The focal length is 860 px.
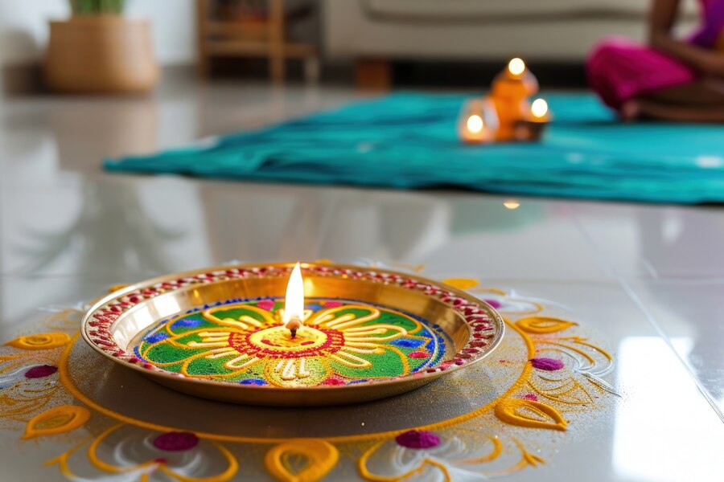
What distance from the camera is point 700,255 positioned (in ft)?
3.80

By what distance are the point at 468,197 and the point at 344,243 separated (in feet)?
1.38

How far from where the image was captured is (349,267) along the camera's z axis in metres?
0.89

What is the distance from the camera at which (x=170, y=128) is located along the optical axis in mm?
2457

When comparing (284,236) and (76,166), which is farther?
(76,166)

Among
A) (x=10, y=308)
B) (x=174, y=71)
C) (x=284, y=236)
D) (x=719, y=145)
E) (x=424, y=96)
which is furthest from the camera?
(x=174, y=71)

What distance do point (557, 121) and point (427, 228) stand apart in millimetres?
1434

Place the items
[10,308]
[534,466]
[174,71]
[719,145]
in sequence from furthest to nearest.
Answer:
[174,71]
[719,145]
[10,308]
[534,466]

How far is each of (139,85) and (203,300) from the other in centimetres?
299

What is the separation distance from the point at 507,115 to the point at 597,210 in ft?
2.60

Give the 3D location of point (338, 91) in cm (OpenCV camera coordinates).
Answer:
(-11, -67, 384)

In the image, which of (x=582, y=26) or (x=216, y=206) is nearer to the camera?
(x=216, y=206)

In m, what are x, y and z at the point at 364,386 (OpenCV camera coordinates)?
(0.00, 0.10, 0.59)

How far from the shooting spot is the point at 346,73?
15.7ft

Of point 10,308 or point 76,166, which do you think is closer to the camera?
point 10,308

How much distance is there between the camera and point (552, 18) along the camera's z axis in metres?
3.72

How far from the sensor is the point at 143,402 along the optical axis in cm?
63

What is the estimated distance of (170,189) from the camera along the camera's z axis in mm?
1582

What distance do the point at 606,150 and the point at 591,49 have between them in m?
1.85

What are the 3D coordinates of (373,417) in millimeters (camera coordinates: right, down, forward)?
(8, 126, 614)

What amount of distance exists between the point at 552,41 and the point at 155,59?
1.91 meters

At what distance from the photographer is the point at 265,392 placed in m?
0.59

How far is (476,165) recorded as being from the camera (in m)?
1.76
